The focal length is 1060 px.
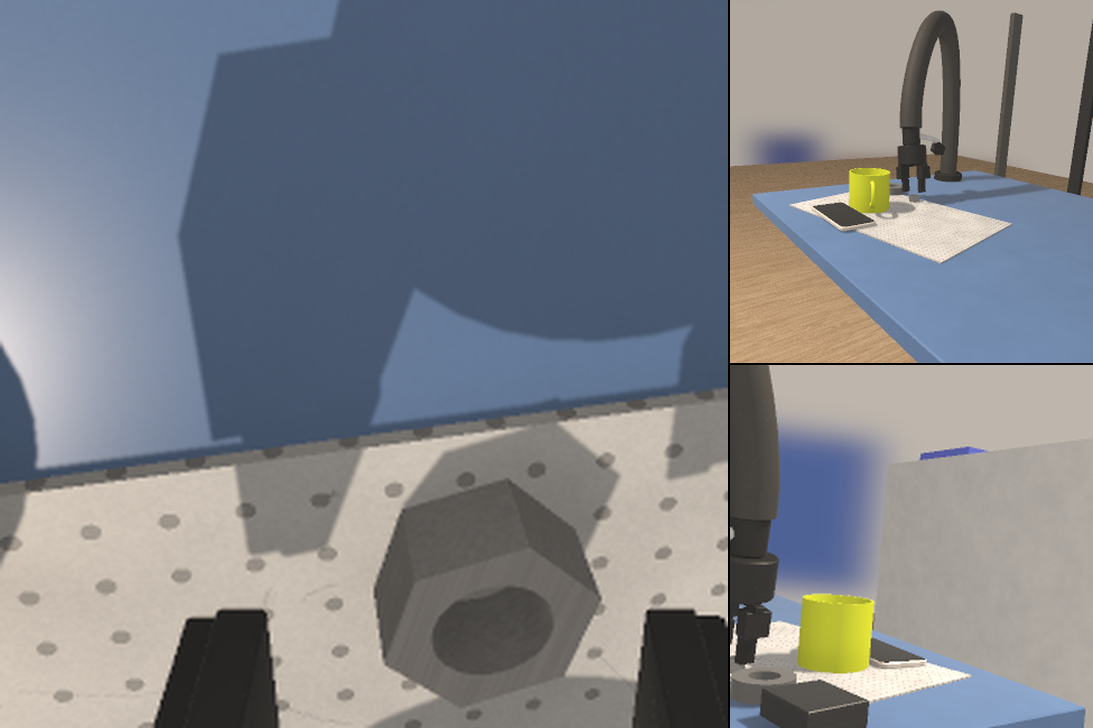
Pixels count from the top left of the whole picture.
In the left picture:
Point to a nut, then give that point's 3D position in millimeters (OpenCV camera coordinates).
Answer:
(498, 623), at (19, 36, 150)

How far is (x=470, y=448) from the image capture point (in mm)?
139

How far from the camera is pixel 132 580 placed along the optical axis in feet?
0.48

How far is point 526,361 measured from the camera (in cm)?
13.5

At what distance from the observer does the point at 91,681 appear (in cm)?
15.5

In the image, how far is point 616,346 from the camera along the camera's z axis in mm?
135
